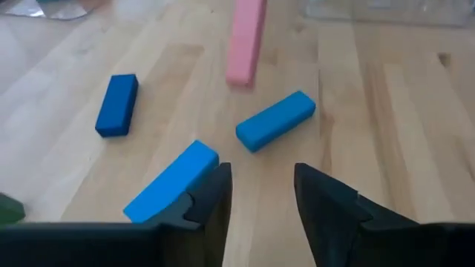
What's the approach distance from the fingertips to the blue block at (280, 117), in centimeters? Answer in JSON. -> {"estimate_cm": 10.9}
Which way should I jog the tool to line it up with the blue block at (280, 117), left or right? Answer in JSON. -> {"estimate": "right"}
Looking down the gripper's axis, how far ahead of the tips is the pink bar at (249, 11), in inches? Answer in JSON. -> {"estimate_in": 2.0}
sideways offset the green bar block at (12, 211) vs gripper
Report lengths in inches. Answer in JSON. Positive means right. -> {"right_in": -6.6}
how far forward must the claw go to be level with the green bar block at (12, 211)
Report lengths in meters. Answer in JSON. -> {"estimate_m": 0.041}
